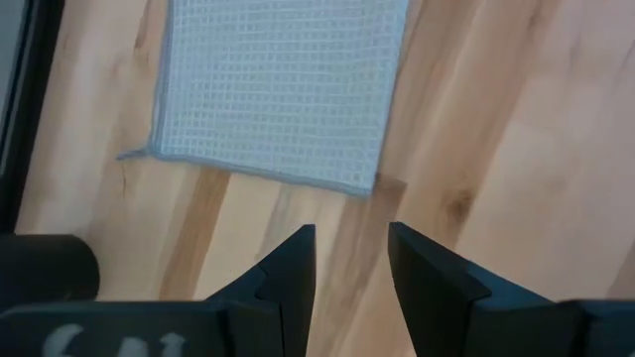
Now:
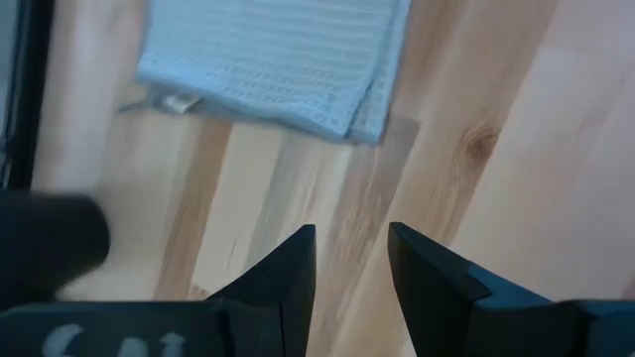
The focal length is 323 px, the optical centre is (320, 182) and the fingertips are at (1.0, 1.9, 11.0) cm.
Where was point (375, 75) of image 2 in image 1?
[366, 137]
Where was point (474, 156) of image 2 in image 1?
[455, 216]
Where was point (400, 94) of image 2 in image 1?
[387, 159]
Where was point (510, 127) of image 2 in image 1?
[487, 187]
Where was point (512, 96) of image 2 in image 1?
[487, 163]
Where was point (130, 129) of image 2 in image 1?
[127, 174]
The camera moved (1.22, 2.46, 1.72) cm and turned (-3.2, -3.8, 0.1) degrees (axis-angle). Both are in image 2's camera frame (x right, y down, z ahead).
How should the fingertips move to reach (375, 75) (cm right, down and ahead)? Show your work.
In image 1: (366, 137)
Lens distortion: small
With the camera's turn undone = (366, 137) rotated by (3.2, 3.8, -0.1) degrees = (389, 118)
Disparity in y = 118 - 75 = 43 px
Pixels from centre = 118 - 182 = -64 px
Depth = (focal length · move down - pixels from centre · move ahead) / disparity = (323 · 2.46 - (-64) · 1.72) / 43 = (794.58 - (-110.08)) / 43 = 904.66 / 43 = 21.0 cm
Right of the camera = (x - centre x) · depth / focal length = (375 - 320) · 21.0 / 323 = 3.6 cm
Down from the camera = (y - centre y) · depth / focal length = (75 - 182) · 21.0 / 323 = -7.0 cm
Offset = (right, down, depth) - fingertips = (3.6, -7.0, 21.0) - (1.0, 1.9, 11.0) = (2.6, -8.9, 10.0) cm
Between the fingers? no
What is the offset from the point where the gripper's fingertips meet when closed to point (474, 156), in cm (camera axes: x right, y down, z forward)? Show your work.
In image 1: (455, 216)
Lens distortion: small
With the camera's turn undone = (455, 216) rotated by (3.2, 3.8, -0.1) degrees = (480, 198)
Disparity in y = 198 - 156 = 42 px
Pixels from centre = 198 - 182 = 16 px
Depth = (focal length · move down - pixels from centre · move ahead) / disparity = (323 · 2.46 - 16 · 1.72) / 42 = (794.58 - 27.52) / 42 = 767.06 / 42 = 18.3 cm
Right of the camera = (x - centre x) · depth / focal length = (474 - 320) · 18.3 / 323 = 8.7 cm
Down from the camera = (y - centre y) · depth / focal length = (156 - 182) · 18.3 / 323 = -1.5 cm
Offset = (right, down, depth) - fingertips = (8.7, -1.5, 18.3) - (1.0, 1.9, 11.0) = (7.7, -3.4, 7.3) cm
Between the fingers? no
